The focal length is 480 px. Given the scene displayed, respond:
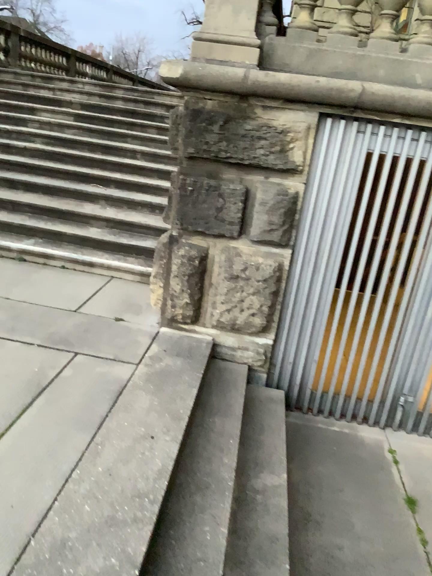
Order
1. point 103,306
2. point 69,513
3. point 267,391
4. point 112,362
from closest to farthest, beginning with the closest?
1. point 69,513
2. point 112,362
3. point 267,391
4. point 103,306

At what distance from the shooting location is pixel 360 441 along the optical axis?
343 centimetres

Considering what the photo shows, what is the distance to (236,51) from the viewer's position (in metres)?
2.94

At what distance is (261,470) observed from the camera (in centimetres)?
265

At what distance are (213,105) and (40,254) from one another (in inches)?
95.8

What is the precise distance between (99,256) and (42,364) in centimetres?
191

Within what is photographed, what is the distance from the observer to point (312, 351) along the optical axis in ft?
11.7

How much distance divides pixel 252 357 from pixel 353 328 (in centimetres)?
76

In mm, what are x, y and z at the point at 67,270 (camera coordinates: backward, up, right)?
(-4324, 106, -1338)

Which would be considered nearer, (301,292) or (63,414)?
(63,414)

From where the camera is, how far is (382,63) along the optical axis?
2.97 meters

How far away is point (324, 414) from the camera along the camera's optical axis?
12.0ft

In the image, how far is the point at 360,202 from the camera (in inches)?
124

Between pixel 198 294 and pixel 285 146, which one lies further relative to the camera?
pixel 198 294

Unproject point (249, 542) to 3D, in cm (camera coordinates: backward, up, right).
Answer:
(-219, -119, 16)

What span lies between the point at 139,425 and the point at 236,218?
4.86 ft

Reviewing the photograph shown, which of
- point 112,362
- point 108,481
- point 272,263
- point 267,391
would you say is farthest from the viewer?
point 267,391

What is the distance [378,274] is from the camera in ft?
10.7

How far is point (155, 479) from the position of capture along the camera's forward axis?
2.03 meters

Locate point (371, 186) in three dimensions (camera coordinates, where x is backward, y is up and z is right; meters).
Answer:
(-3.12, 0.62, 1.02)

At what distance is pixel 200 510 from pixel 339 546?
0.89 m

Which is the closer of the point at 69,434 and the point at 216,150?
the point at 69,434

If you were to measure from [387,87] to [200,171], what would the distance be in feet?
4.07
